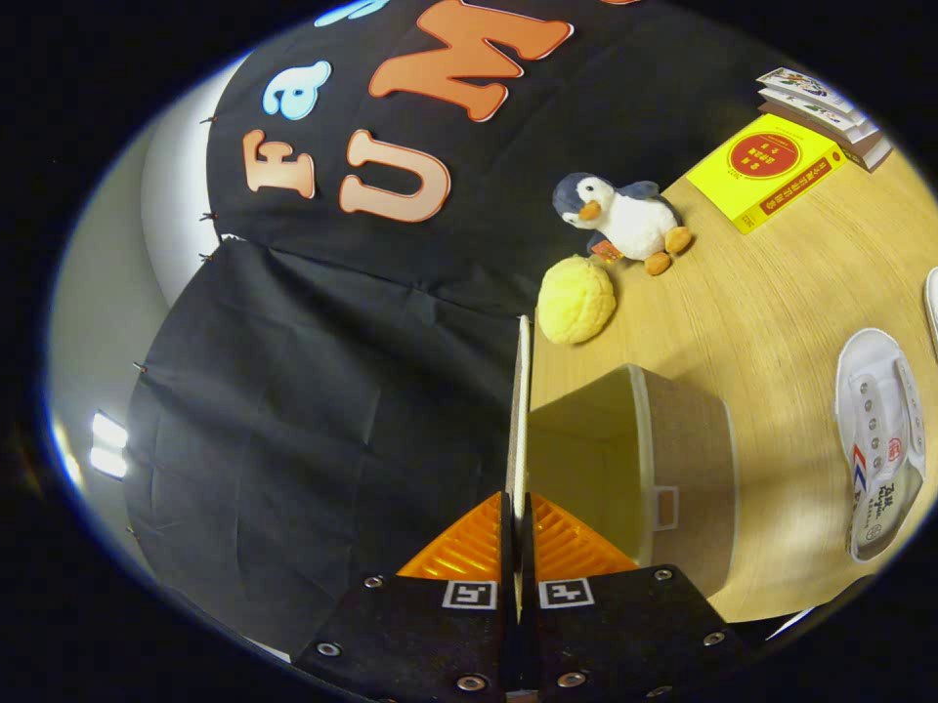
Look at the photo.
1. If the goal is to get the plush penguin nearer the photo's vertical midline, should I tap its right or left side?
right
2. Is a left pan the correct fix for the box at pixel (x=691, y=459) being off-centre?
no
